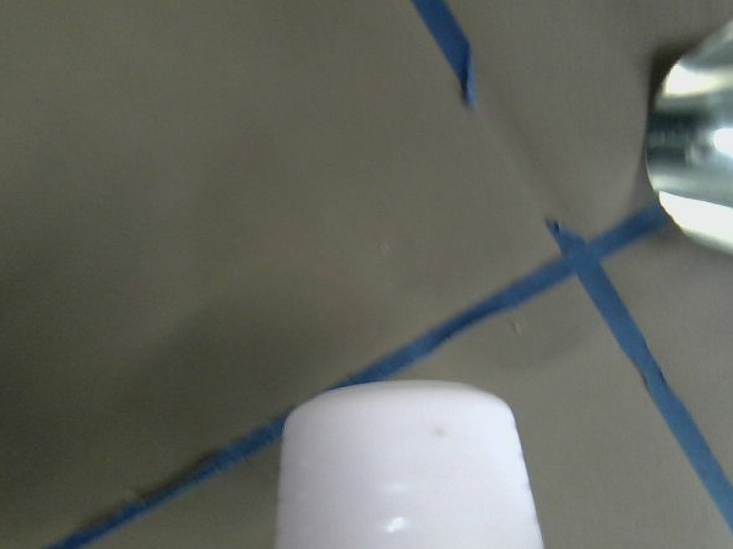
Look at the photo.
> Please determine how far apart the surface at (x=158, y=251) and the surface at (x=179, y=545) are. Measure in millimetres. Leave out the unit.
145
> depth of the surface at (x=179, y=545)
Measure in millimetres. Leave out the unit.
276
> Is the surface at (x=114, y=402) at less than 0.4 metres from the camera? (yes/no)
yes
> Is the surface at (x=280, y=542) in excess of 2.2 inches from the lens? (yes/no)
yes
